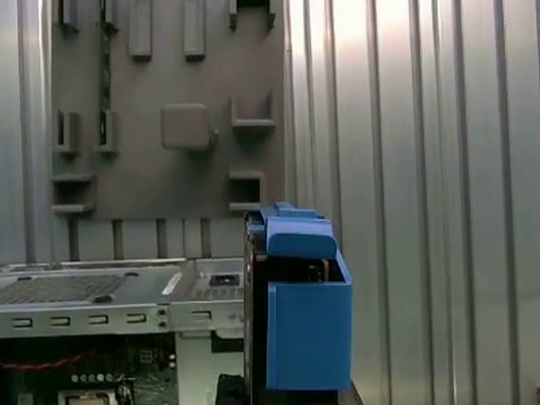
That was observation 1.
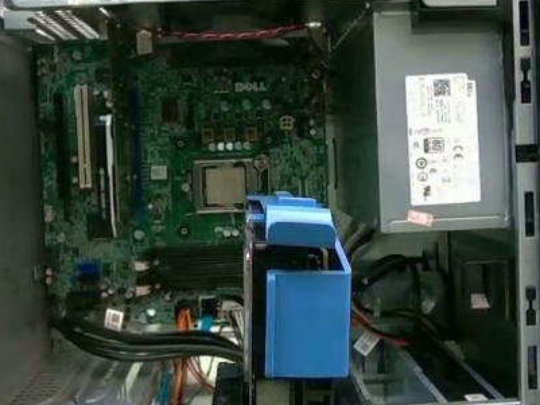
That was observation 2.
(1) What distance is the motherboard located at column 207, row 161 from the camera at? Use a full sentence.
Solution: Measured from the camera, the motherboard located at column 207, row 161 is 0.448m away.
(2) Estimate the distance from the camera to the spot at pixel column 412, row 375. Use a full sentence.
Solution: The z-distance from the camera to the spot at pixel column 412, row 375 is 0.399m.
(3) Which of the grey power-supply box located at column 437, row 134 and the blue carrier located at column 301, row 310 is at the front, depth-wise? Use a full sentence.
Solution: Out of the grey power-supply box located at column 437, row 134 and the blue carrier located at column 301, row 310, closest to the camera is the blue carrier.
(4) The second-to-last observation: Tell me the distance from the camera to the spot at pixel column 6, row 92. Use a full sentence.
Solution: The distance from the camera to the spot at pixel column 6, row 92 is 0.465m.
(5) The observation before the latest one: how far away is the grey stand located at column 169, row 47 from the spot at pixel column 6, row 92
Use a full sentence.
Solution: The 3D distance between the spot at pixel column 6, row 92 and the grey stand located at column 169, row 47 comes to 0.152m.
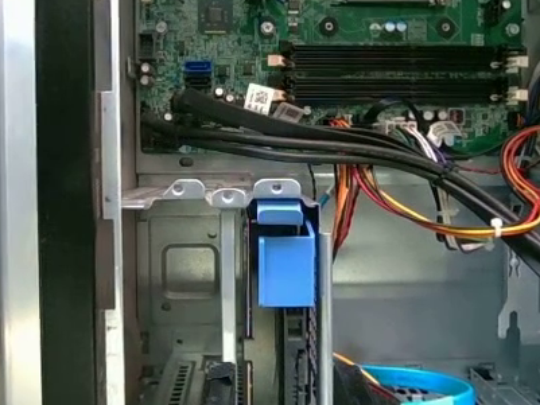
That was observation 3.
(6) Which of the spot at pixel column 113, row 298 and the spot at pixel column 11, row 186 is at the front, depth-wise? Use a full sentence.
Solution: Of the spot at pixel column 113, row 298 and the spot at pixel column 11, row 186, the one in front from the camera's view is the spot at pixel column 113, row 298.
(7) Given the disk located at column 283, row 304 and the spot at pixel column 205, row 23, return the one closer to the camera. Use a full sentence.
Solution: Out of the disk located at column 283, row 304 and the spot at pixel column 205, row 23, closest to the camera is the disk located at column 283, row 304.
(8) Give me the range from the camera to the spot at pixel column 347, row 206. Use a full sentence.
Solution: The spot at pixel column 347, row 206 sits 0.284m from the camera.
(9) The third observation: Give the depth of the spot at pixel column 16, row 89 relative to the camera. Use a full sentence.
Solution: The spot at pixel column 16, row 89 has a depth from the camera of 0.340m.
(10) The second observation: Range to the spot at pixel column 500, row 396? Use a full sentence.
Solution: The distance between the camera and the spot at pixel column 500, row 396 comes out to 0.345m.
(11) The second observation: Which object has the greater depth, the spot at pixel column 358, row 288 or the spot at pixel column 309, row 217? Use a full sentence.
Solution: Checking the spot at pixel column 358, row 288 against the spot at pixel column 309, row 217, the farther from the camera turns out to be the spot at pixel column 358, row 288.
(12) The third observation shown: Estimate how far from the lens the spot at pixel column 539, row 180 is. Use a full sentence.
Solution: The spot at pixel column 539, row 180 is at a depth of 0.322m.
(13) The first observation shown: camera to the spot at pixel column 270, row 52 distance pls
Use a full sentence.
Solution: Along the camera's viewing axis, the spot at pixel column 270, row 52 is 0.468m out.
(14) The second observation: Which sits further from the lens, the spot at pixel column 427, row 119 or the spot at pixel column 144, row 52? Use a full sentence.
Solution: Of the pair the spot at pixel column 144, row 52 and the spot at pixel column 427, row 119, the one farther out is the spot at pixel column 144, row 52.
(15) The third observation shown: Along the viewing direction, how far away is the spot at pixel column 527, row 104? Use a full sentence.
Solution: The spot at pixel column 527, row 104 is at a depth of 0.336m.
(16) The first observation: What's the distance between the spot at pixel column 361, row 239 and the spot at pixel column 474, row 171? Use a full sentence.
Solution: Going straight from the spot at pixel column 361, row 239 to the spot at pixel column 474, row 171 covers 0.121m.
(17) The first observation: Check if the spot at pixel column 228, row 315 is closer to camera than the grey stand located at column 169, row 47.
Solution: yes
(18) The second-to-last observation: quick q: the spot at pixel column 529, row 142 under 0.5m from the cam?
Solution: yes
